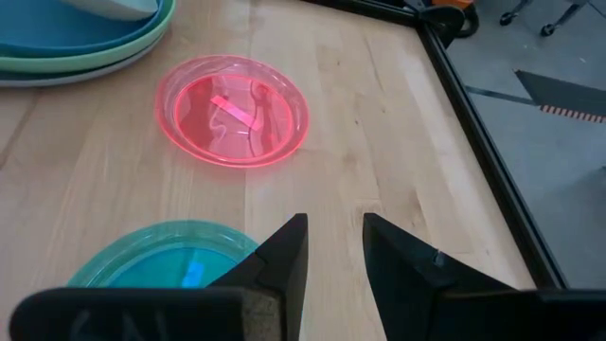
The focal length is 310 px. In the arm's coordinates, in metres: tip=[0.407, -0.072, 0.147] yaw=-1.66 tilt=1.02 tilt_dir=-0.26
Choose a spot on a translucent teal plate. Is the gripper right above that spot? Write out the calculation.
Translucent teal plate: pixel (180, 254)
Spot straight below the gripper: (264, 316)
Gap right in the picture ≈ -0.069 m
Gap up in the picture ≈ 0.041 m
Picture right, in the arm's axes = (cos(yaw), sin(yaw)) = (cos(-1.66), sin(-1.66)) = (-0.089, -0.996)
Picture up, in the arm's axes = (-sin(yaw), cos(yaw)) = (0.996, -0.089)
Move = gap right × picture right + gap up × picture up = -0.069 × (-0.089, -0.996) + 0.041 × (0.996, -0.089) = (0.047, 0.065) m
Target = tip + move = (0.407, -0.072) + (0.047, 0.065) = (0.454, -0.007) m
Distance to move = √(0.047² + 0.065²) = 0.080 m
Lined up (within 0.02 m)? 0.080 ≥ 0.02, so no
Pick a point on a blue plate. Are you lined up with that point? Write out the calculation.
Blue plate: pixel (47, 29)
Spot straight below the gripper: (264, 316)
Gap right in the picture ≈ -0.244 m
Gap up in the picture ≈ 0.250 m
Picture right, in the arm's axes = (cos(yaw), sin(yaw)) = (cos(-1.66), sin(-1.66)) = (-0.089, -0.996)
Picture up, in the arm's axes = (-sin(yaw), cos(yaw)) = (0.996, -0.089)
Move = gap right × picture right + gap up × picture up = -0.244 × (-0.089, -0.996) + 0.250 × (0.996, -0.089) = (0.271, 0.221) m
Target = tip + move = (0.407, -0.072) + (0.271, 0.221) = (0.678, 0.149) m
Distance to move = √(0.271² + 0.221²) = 0.350 m
Lined up (within 0.02 m)? 0.350 ≥ 0.02, so no
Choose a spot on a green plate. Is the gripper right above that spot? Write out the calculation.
Green plate: pixel (85, 62)
Spot straight below the gripper: (264, 316)
Gap right in the picture ≈ -0.183 m
Gap up in the picture ≈ 0.191 m
Picture right, in the arm's axes = (cos(yaw), sin(yaw)) = (cos(-1.66), sin(-1.66)) = (-0.089, -0.996)
Picture up, in the arm's axes = (-sin(yaw), cos(yaw)) = (0.996, -0.089)
Move = gap right × picture right + gap up × picture up = -0.183 × (-0.089, -0.996) + 0.191 × (0.996, -0.089) = (0.207, 0.165) m
Target = tip + move = (0.407, -0.072) + (0.207, 0.165) = (0.614, 0.093) m
Distance to move = √(0.207² + 0.165²) = 0.265 m
Lined up (within 0.02 m)? 0.265 ≥ 0.02, so no
